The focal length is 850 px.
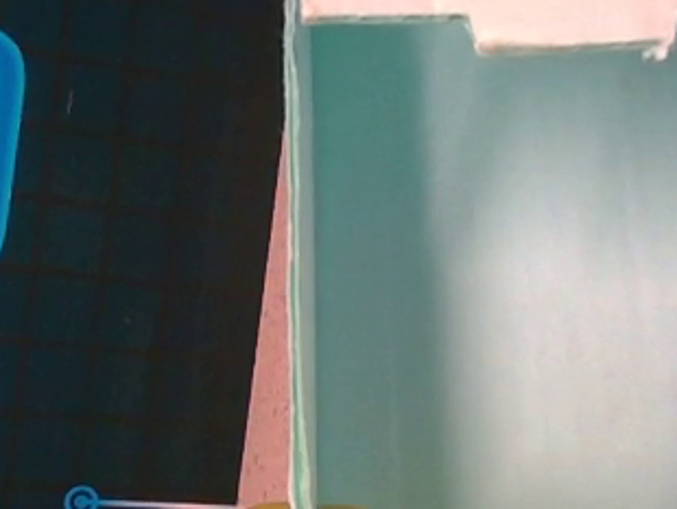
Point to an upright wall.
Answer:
(302, 374)

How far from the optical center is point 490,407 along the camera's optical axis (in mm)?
133

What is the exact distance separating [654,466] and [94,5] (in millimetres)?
392

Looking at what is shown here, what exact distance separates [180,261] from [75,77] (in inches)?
4.40

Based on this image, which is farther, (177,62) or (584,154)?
(177,62)

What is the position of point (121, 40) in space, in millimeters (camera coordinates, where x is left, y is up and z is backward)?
(116, 114, -447)

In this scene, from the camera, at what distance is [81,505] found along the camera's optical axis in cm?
44.9

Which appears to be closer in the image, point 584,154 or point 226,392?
point 584,154

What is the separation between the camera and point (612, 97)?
5.56 inches

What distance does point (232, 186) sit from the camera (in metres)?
0.469

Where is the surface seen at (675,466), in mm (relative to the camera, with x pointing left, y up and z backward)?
(-52, -32, -133)

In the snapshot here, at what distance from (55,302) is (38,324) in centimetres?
1.4

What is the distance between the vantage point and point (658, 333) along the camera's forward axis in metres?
0.136

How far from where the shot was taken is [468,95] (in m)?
0.143

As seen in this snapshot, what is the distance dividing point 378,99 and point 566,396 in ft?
0.185

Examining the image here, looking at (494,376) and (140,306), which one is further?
(140,306)

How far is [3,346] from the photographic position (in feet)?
1.422

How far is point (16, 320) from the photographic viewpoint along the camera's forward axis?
43.5 cm
